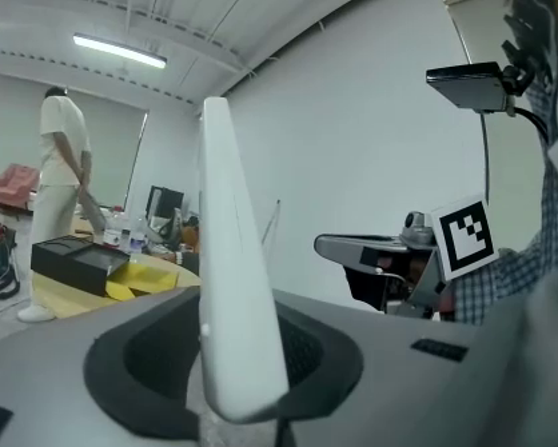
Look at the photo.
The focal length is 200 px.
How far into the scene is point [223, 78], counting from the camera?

Estimated at 2.54 m.

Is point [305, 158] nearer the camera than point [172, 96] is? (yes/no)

Yes

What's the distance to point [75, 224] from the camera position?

I'd estimate 1.42 m.

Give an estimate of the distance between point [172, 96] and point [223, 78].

Just about 1.50 m.

